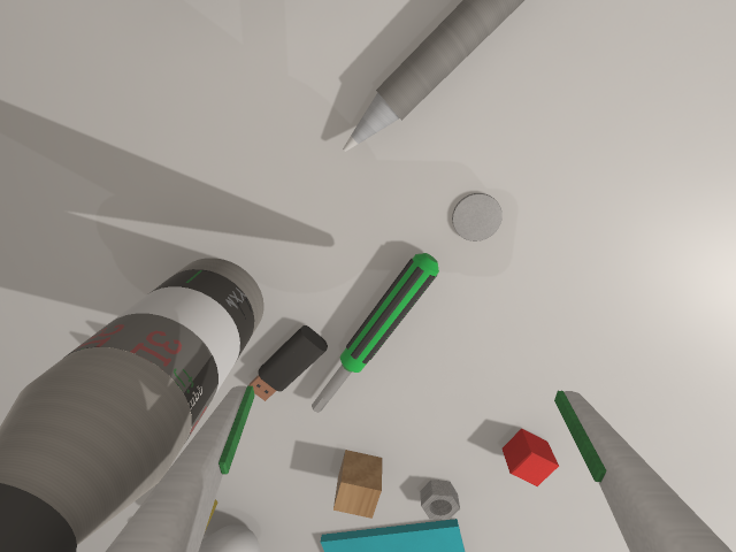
The cube at (x=359, y=484) appears at a camera distance of 21cm.
Along the camera's viewing axis, the marker at (x=431, y=63) is 14cm out.
Looking through the camera, the screwdriver at (x=382, y=322) is about 18cm away.
From the lens, the bottle at (x=99, y=421) is about 10cm away.
The marker at (x=431, y=63) and the plug at (x=289, y=362) sit about 14cm from each other.
Between the nut at (x=437, y=492) and the spot at (x=667, y=242), the more distant from the lens is the nut at (x=437, y=492).
The camera sees the plug at (x=289, y=362) at a depth of 20cm.
The distance between the lens and the spot at (x=27, y=69) is 16cm.
